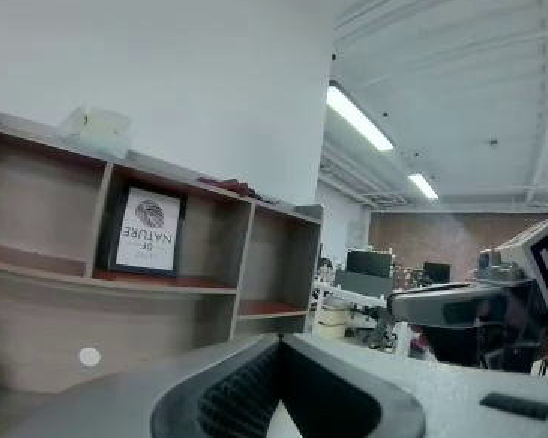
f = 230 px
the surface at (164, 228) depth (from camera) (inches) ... 19.1
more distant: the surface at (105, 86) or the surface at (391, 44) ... surface at (391, 44)
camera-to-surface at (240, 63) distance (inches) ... 25.1
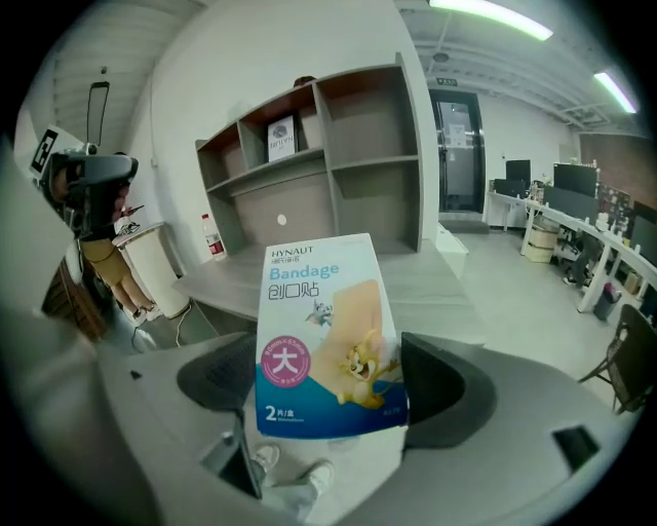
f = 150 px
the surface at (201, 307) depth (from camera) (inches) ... 22.1
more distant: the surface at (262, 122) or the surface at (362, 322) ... surface at (262, 122)
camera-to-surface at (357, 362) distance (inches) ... 2.8
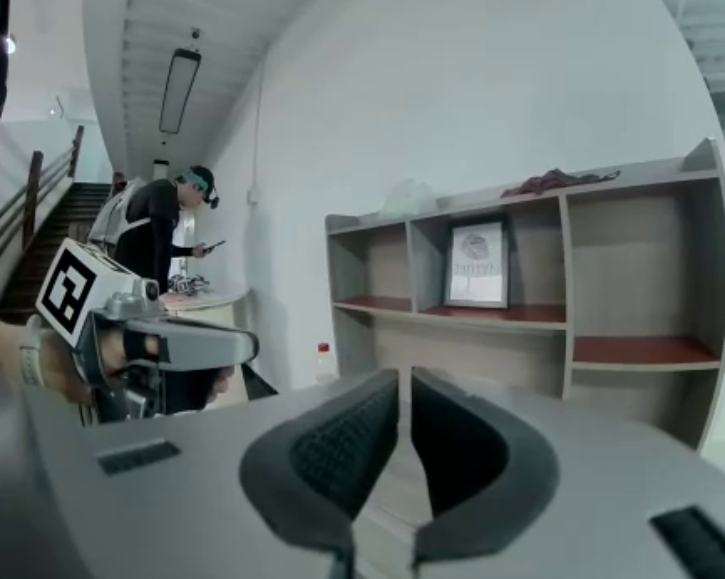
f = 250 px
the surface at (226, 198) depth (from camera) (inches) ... 79.8
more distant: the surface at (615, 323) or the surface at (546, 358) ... surface at (546, 358)
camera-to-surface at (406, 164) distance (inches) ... 25.6
